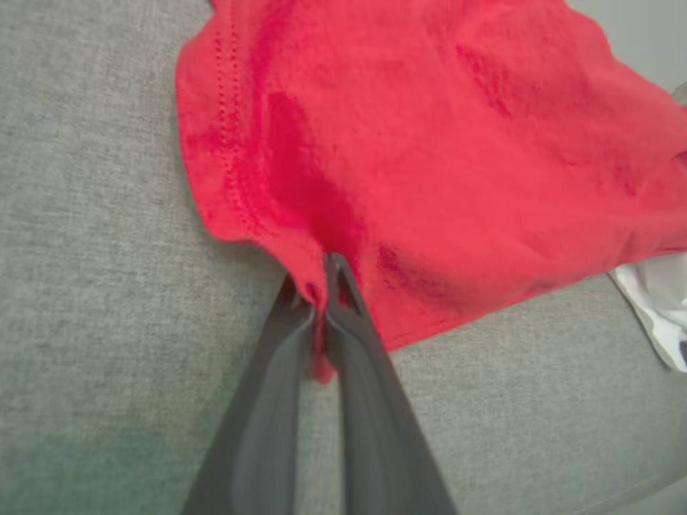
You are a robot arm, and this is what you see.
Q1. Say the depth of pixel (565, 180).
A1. 0.182 m

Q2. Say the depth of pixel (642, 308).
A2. 0.197 m

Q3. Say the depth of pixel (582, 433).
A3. 0.157 m

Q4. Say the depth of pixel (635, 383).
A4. 0.185 m

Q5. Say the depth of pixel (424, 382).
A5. 0.123 m

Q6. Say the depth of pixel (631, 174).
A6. 0.190 m

